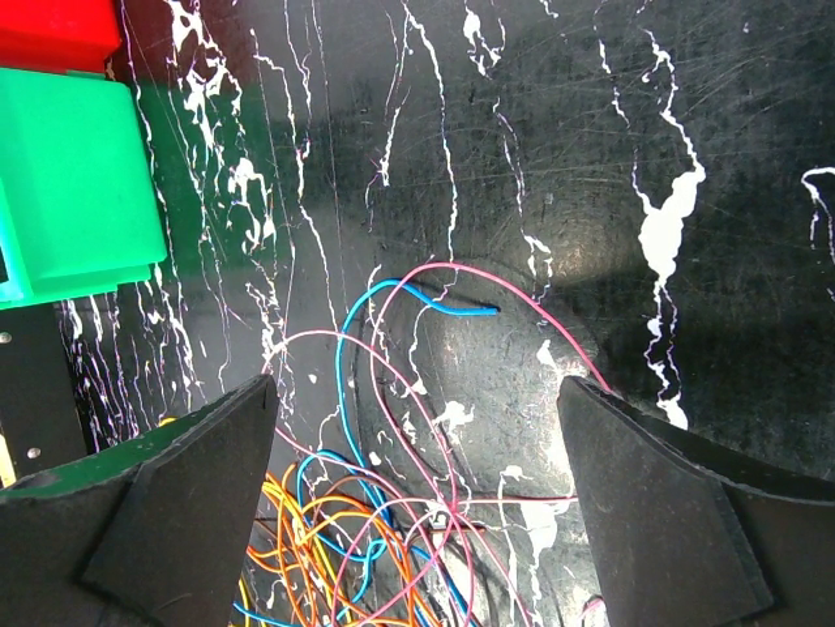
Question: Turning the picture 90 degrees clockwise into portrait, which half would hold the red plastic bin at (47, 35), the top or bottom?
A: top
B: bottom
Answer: A

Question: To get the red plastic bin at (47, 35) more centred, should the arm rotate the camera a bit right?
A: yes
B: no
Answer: B

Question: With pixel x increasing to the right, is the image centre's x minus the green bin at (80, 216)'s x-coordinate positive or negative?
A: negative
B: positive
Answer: B

